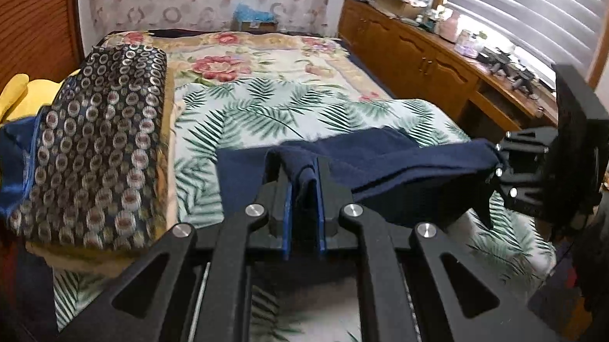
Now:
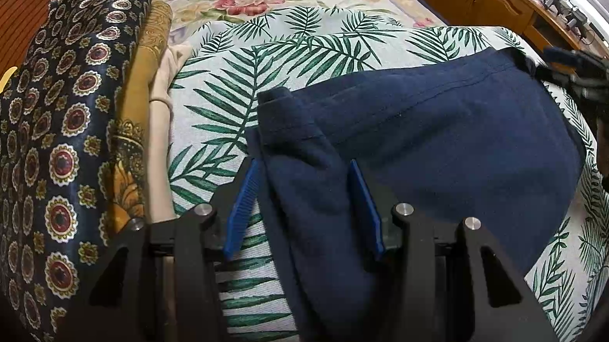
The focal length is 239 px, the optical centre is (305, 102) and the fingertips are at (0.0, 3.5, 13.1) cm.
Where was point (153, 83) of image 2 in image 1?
[169, 120]
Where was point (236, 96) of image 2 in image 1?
[211, 136]
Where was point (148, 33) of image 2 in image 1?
[167, 92]
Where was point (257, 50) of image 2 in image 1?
[225, 112]
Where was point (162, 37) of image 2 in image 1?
[172, 94]
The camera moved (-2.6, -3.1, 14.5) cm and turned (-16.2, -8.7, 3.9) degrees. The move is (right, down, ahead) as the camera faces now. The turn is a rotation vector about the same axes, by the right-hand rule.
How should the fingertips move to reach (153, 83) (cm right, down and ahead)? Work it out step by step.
Same point in image 1: (169, 120)
Lens distortion: too large to triangulate
Depth ≈ 13.6 cm
Right of the camera ≈ -10.2 cm
Down from the camera ≈ -1.3 cm
From the fingertips = (right, down, depth) − fingertips = (-10.2, -1.3, 13.6) − (0.0, 3.5, 13.1) = (-10.2, -4.8, 0.5) cm
Between the fingers? no
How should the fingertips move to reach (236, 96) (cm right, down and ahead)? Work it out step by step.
Same point in image 1: (211, 136)
Lens distortion: too large to triangulate
Depth ≈ 17.3 cm
Right of the camera = (x − centre x) × depth ÷ focal length = (236 − 305) × 17.3 ÷ 239 = -5.0 cm
Down from the camera = (y − centre y) × depth ÷ focal length = (96 − 102) × 17.3 ÷ 239 = -0.4 cm
From the fingertips = (right, down, depth) − fingertips = (-5.0, -0.4, 17.3) − (0.0, 3.5, 13.1) = (-5.0, -3.9, 4.2) cm
Between the fingers? no
